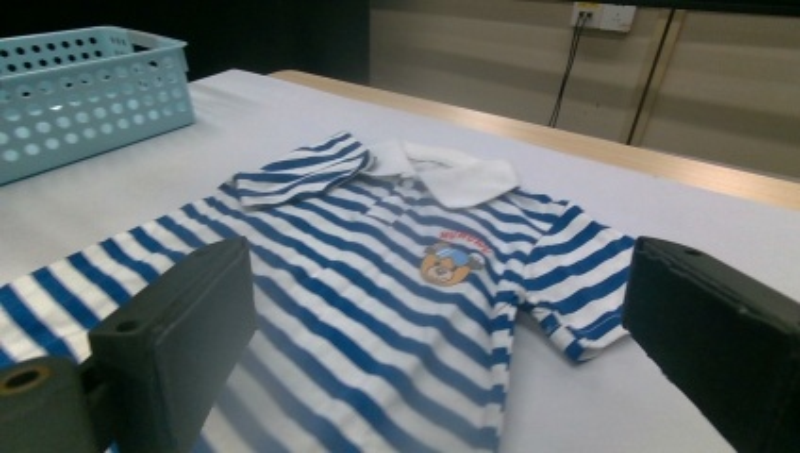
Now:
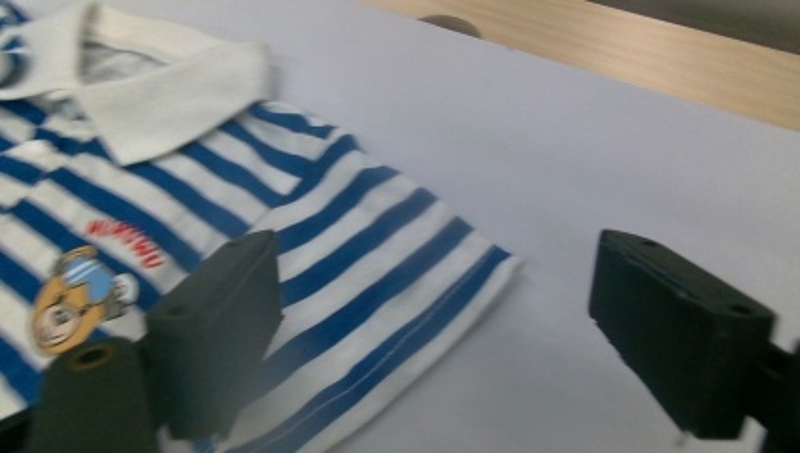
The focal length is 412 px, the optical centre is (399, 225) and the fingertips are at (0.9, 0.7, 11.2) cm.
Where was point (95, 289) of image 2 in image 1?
[457, 260]
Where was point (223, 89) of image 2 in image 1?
[498, 179]
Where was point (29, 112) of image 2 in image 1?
[384, 184]
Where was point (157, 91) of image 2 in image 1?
[462, 177]
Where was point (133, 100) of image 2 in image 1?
[449, 180]
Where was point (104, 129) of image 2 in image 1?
[435, 192]
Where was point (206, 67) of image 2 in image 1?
[487, 167]
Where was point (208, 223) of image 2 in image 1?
[503, 241]
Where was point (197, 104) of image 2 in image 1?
[485, 185]
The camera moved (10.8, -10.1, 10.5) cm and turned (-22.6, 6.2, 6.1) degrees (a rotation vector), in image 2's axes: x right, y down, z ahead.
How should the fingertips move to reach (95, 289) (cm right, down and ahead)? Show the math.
In image 1: (457, 260)
Lens distortion: small
With the camera's turn undone = (457, 260) rotated by (22.6, -6.2, -6.1) degrees = (408, 89)
Parallax in x = 408 - 95 = 313 px
Pixels from centre = 408 - 399 = 9 px
Depth = (focal length × move right - pixels from centre × move ahead) / parallax = (412 × 10.8 - 9 × 10.5) / 313 = (4449.6 - 94.5) / 313 = 4355.1 / 313 = 13.9 cm
Right of the camera = (x - centre x) × depth / focal length = (95 - 399) × 13.9 / 412 = -10.3 cm
Down from the camera = (y - centre y) × depth / focal length = (289 - 225) × 13.9 / 412 = 2.2 cm
Offset = (right, down, depth) - fingertips = (-10.3, 2.2, 13.9) - (0.9, 0.7, 11.2) = (-11.2, 1.5, 2.7) cm
Between the fingers? no
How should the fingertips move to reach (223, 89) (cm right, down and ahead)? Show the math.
In image 1: (498, 179)
Lens distortion: small
With the camera's turn undone = (498, 179) rotated by (22.6, -6.2, -6.1) degrees = (446, -10)
Parallax in x = 446 - 223 = 223 px
Pixels from centre = 446 - 399 = 47 px
Depth = (focal length × move right - pixels from centre × move ahead) / parallax = (412 × 10.8 - 47 × 10.5) / 223 = (4449.6 - 493.5) / 223 = 3956.1 / 223 = 17.7 cm
Right of the camera = (x - centre x) × depth / focal length = (223 - 399) × 17.7 / 412 = -7.6 cm
Down from the camera = (y - centre y) × depth / focal length = (89 - 225) × 17.7 / 412 = -5.8 cm
Offset = (right, down, depth) - fingertips = (-7.6, -5.8, 17.7) - (0.9, 0.7, 11.2) = (-8.5, -6.5, 6.5) cm
Between the fingers? no
